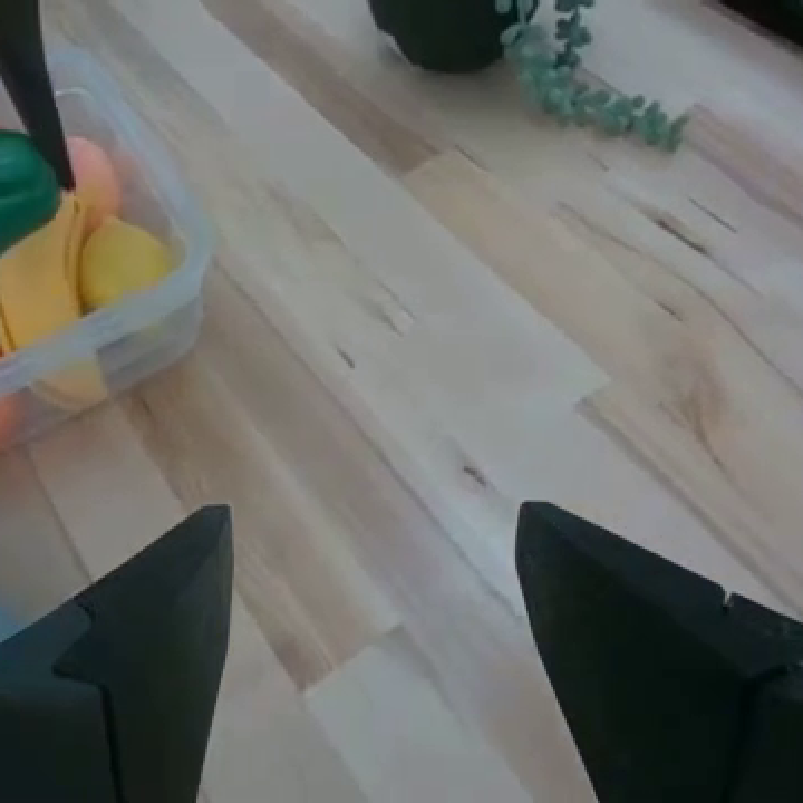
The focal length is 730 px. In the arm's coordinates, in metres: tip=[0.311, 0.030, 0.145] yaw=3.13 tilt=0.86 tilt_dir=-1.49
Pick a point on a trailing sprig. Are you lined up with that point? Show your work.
Trailing sprig: pixel (598, 94)
Where the gripper would land if lowered vertically: (384, 683)
Offset right in the picture ≈ 0.122 m
Offset up in the picture ≈ 0.283 m
Picture right, in the arm's axes = (cos(yaw), sin(yaw)) = (cos(3.13), sin(3.13)) = (-1.000, 0.012)
Picture up, in the arm's axes = (-sin(yaw), cos(yaw)) = (-0.012, -1.000)
Move = offset right × picture right + offset up × picture up = 0.122 × (-1.000, 0.012) + 0.283 × (-0.012, -1.000) = (-0.125, -0.282) m
Goal = tip + move = (0.311, 0.030) + (-0.125, -0.282) = (0.186, -0.252) m
Length of the move = √((-0.125)² + (-0.282)²) = 0.308 m
Lined up (within 0.02 m)? 0.308 ≥ 0.02, so no
